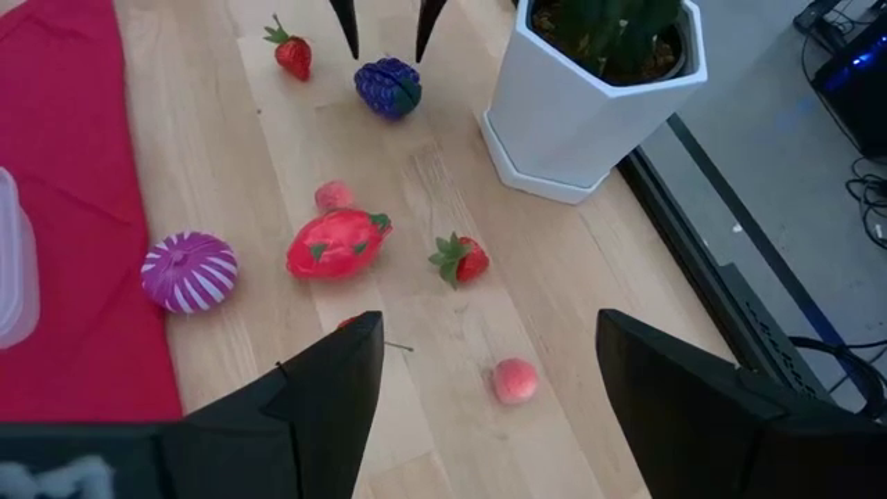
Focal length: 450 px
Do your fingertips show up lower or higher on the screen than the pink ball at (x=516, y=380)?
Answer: higher
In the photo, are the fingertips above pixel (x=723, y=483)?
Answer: yes
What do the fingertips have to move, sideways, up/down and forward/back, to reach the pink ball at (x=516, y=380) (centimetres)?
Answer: 3.7 cm to the right, 13.2 cm down and 15.8 cm forward
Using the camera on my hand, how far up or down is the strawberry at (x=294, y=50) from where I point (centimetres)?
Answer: 8.4 cm up
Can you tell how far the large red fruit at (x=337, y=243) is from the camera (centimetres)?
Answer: 30.0 cm
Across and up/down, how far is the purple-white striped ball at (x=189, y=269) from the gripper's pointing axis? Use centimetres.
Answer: 17.1 cm to the left and 5.2 cm down
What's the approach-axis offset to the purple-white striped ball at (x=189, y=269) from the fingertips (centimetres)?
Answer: 16.0 cm
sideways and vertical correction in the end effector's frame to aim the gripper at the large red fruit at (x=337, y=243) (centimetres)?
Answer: 8.3 cm to the left and 4.4 cm down
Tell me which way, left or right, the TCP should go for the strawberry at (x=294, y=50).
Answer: left
